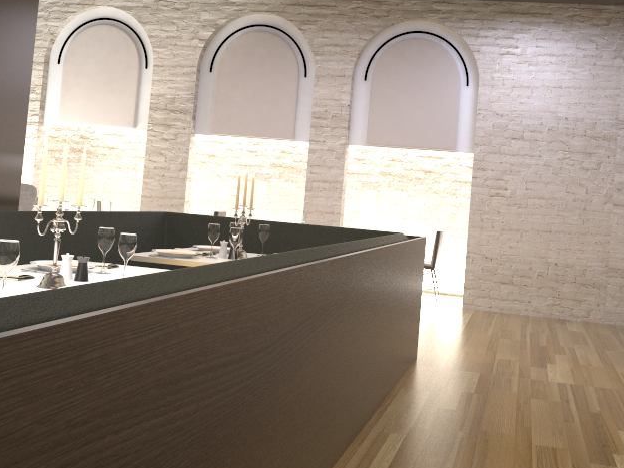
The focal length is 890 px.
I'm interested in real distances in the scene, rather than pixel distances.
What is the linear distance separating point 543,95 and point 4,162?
6.96 m

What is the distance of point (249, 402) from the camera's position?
2.79 m

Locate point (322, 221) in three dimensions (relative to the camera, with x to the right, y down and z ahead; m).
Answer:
(0.13, -0.16, 11.46)

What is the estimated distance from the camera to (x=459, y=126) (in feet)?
36.6

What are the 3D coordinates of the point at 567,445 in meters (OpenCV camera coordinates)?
(1.39, 1.15, 4.91)

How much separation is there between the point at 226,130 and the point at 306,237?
16.0ft

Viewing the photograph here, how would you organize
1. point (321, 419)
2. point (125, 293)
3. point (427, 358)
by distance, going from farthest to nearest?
1. point (427, 358)
2. point (321, 419)
3. point (125, 293)

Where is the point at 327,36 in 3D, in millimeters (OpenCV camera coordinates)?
(194, -2567, 11385)

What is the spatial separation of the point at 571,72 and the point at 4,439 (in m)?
10.2

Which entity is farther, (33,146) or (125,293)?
(33,146)

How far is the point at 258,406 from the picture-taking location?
290 centimetres

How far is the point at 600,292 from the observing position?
35.0ft

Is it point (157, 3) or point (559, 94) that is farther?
point (157, 3)

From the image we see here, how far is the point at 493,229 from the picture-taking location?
11.0 meters

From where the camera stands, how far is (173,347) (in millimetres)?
2137

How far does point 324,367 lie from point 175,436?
5.41 feet

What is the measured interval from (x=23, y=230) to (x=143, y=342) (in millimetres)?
3788

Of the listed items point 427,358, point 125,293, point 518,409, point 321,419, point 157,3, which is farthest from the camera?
point 157,3

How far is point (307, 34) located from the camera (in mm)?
11449

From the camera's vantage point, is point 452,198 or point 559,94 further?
point 452,198

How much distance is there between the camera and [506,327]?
9.61 m

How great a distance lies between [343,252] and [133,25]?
8.53 m

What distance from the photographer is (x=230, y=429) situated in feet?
8.63
